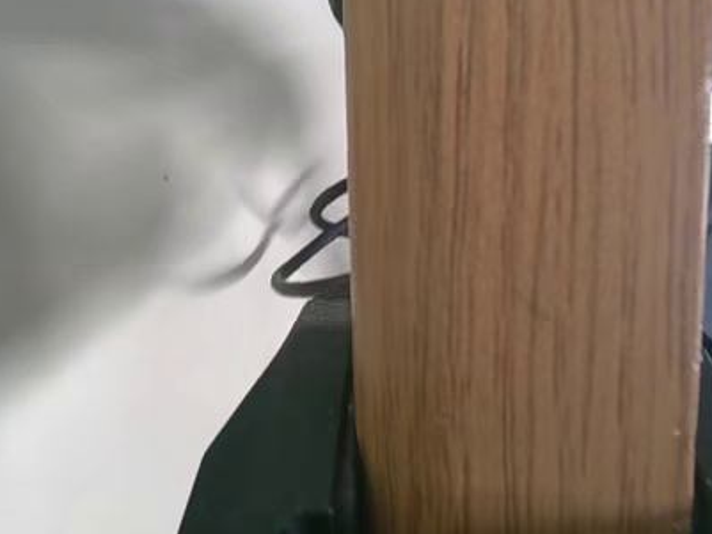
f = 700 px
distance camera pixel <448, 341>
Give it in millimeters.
Looks like 57mm.
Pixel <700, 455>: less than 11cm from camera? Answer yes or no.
Yes.
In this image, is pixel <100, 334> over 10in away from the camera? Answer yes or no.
No.
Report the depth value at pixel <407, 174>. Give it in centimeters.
Roughly 5.7cm.
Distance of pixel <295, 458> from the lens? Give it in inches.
Its depth is about 2.4in.
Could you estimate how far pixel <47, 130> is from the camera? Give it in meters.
Maybe 0.182m.
